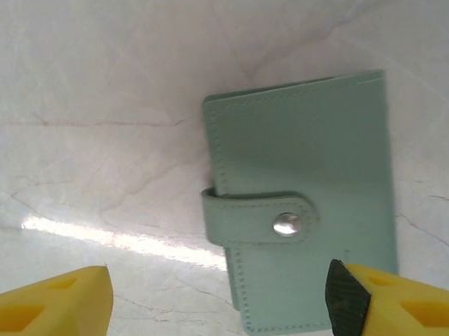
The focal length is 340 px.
Q: From the tips of the fingers, how far forward along the approach axis is the wallet at pixel column 302, row 205, in m? Leave out the unit.
A: 0.046
Q: Looking at the gripper, is the wallet at pixel column 302, row 205 off to its left or its right?
A: right
